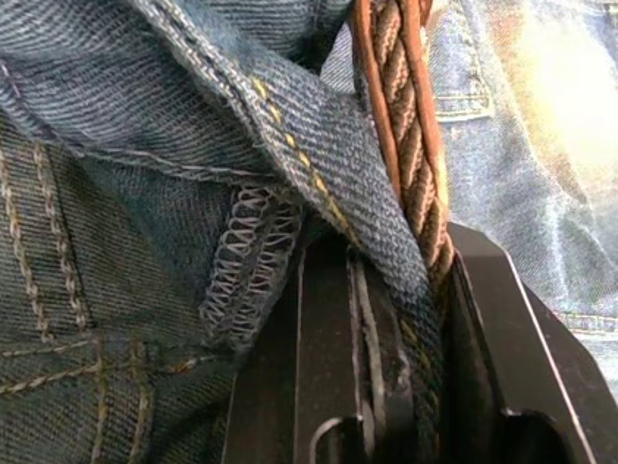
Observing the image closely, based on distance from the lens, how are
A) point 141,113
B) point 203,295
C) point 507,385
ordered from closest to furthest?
point 507,385
point 141,113
point 203,295

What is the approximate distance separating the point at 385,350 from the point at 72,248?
0.221 ft

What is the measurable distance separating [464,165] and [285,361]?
0.167 meters

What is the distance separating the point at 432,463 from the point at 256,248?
43 mm

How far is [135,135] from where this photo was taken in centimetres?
8.3

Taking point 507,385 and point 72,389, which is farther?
point 72,389

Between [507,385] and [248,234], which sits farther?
[248,234]

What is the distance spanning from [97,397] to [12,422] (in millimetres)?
13

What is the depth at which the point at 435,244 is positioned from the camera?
0.233 feet

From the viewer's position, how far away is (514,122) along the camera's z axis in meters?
0.243

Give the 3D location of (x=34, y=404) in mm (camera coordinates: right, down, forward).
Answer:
(-45, 28, 95)

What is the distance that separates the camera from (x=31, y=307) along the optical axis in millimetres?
101

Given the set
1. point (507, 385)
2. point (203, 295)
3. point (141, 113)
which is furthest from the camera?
point (203, 295)

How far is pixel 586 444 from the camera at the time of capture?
54 mm

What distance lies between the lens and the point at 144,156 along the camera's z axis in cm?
8.8

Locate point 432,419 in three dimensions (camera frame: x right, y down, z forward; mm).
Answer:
(15, 23, 67)

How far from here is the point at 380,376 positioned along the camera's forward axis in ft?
0.206

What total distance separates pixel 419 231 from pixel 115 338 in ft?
0.207

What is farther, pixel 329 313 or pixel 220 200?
pixel 220 200

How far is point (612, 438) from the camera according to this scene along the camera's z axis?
0.055 meters

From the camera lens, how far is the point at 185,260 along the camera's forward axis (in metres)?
0.104

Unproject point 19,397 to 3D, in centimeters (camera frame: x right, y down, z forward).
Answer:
(-4.7, 2.7, 9.4)

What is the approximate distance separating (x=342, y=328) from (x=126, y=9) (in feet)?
0.146
